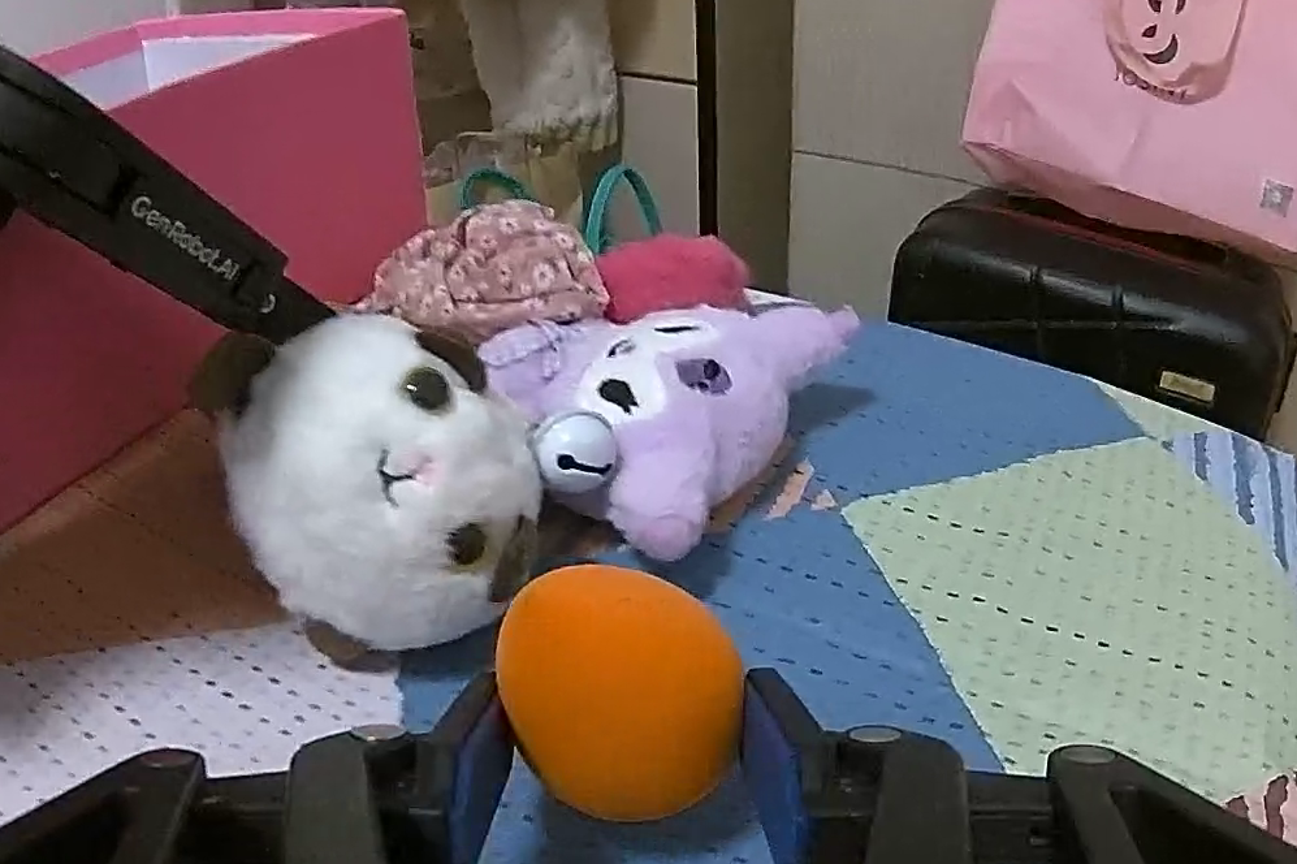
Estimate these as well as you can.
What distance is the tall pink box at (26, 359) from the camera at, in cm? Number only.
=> 25.2
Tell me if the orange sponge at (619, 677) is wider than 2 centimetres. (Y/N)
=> Y
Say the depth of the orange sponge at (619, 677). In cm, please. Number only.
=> 12.4
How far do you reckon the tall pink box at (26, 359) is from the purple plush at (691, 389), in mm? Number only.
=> 198
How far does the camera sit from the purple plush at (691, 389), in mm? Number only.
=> 247
